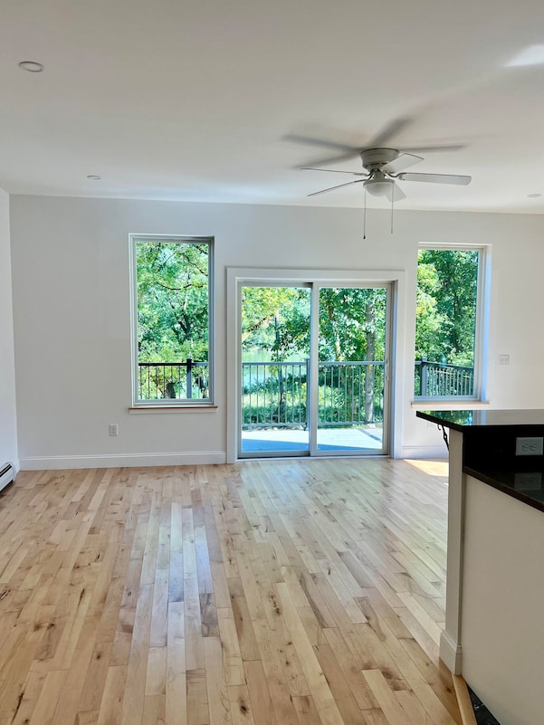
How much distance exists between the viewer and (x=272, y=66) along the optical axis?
2340mm

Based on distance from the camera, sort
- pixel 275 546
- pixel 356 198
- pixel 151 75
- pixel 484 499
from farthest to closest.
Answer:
pixel 356 198, pixel 275 546, pixel 151 75, pixel 484 499

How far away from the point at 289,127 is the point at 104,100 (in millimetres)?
1064

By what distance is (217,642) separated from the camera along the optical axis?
2259 millimetres

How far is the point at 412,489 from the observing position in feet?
14.8

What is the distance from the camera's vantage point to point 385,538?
3.42 meters

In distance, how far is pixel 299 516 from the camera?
3.82 meters

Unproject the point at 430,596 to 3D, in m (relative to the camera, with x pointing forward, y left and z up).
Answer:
(2.66, -0.83, -1.23)

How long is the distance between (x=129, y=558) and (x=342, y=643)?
1.45 meters

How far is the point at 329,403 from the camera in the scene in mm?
5531

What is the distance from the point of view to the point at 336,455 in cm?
556

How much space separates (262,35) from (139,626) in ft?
8.70

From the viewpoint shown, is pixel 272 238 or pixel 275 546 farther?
pixel 272 238

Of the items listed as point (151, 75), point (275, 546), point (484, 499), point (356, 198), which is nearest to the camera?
point (484, 499)

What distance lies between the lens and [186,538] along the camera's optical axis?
3375 millimetres

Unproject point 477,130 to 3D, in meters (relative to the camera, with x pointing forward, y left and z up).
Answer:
(3.14, -1.26, 1.42)

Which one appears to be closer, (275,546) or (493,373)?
(275,546)

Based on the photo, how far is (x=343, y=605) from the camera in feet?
8.45

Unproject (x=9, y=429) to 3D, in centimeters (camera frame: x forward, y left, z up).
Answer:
(470, 245, -63)

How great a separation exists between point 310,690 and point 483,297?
477cm

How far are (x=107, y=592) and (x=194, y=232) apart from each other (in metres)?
3.52

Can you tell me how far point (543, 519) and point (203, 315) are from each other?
164 inches

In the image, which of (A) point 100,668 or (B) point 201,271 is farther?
(B) point 201,271
